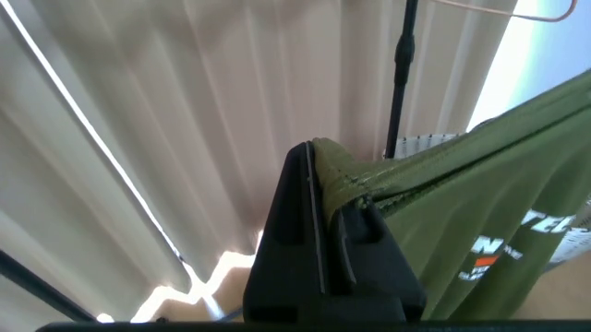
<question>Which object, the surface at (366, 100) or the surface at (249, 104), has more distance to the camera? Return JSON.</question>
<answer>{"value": "surface at (366, 100)"}</answer>
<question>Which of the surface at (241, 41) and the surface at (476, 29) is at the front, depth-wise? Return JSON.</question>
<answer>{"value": "surface at (241, 41)"}</answer>
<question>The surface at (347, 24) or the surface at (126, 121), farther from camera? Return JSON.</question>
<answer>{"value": "surface at (347, 24)"}</answer>
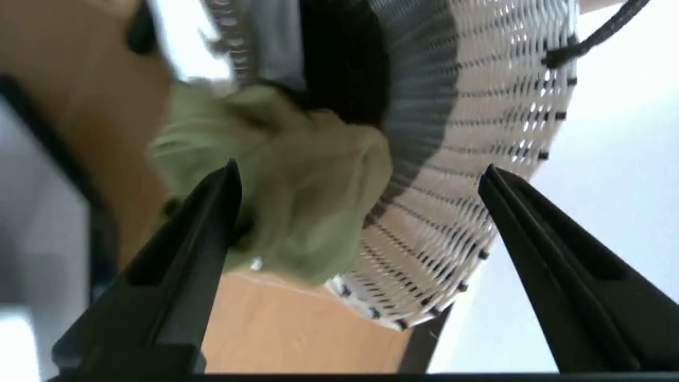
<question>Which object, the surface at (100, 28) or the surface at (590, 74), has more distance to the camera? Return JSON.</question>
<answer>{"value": "surface at (590, 74)"}</answer>
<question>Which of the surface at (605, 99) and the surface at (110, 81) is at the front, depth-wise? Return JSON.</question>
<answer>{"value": "surface at (110, 81)"}</answer>
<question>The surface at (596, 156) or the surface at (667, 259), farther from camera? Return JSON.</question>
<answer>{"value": "surface at (596, 156)"}</answer>
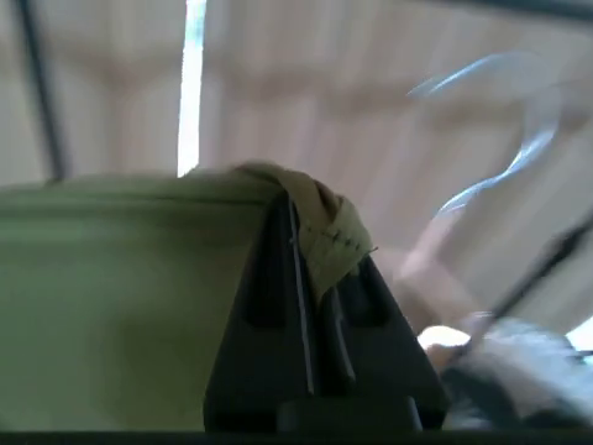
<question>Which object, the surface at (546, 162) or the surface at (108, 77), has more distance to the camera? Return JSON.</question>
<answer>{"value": "surface at (546, 162)"}</answer>
